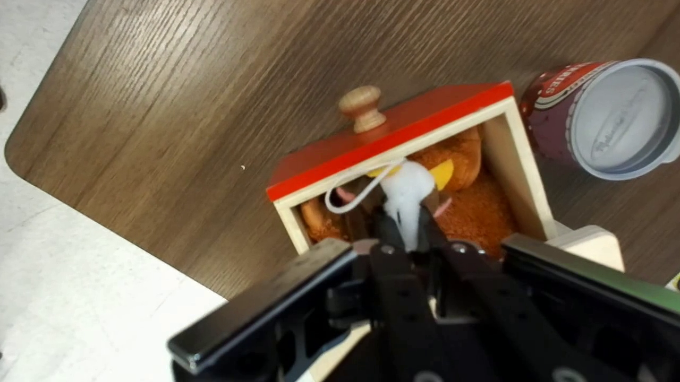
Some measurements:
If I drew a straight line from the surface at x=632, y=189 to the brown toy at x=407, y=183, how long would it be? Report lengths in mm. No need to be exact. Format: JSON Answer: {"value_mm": 224}
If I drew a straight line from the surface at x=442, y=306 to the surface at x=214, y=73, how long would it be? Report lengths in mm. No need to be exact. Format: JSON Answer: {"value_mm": 205}
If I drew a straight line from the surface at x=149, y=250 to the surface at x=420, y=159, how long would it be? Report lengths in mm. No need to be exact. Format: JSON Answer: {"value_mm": 211}
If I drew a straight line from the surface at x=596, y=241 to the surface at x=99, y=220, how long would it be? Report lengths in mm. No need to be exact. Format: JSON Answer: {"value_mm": 301}
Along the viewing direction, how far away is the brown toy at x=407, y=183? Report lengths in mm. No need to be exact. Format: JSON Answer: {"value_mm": 167}
